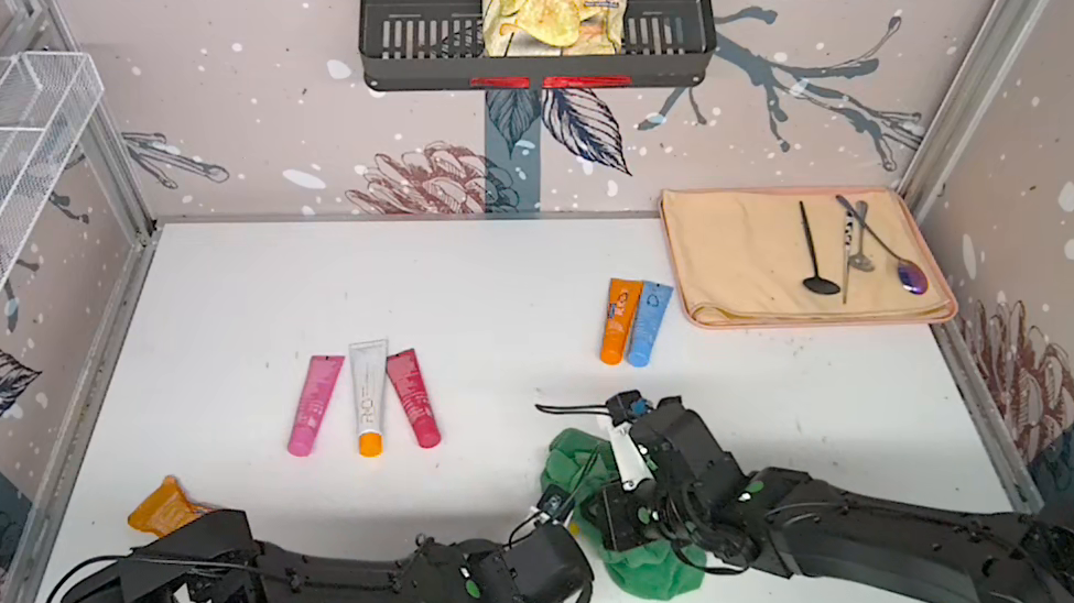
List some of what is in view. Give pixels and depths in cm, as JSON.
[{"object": "magenta toothpaste tube", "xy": [325, 370], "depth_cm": 105.5}, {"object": "orange toothpaste tube", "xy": [621, 310], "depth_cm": 109.9}, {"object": "white toothpaste tube", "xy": [368, 358], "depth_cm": 105.7}, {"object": "red pink toothpaste tube", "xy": [403, 366], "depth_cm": 105.1}, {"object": "pink tray", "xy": [822, 255], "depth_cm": 118.1}, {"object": "blue toothpaste tube", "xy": [657, 296], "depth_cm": 111.7}]
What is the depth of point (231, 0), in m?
1.024
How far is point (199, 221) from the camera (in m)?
1.262
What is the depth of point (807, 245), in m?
1.190
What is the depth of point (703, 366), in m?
1.058
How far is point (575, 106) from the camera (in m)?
1.160
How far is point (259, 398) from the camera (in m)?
1.020
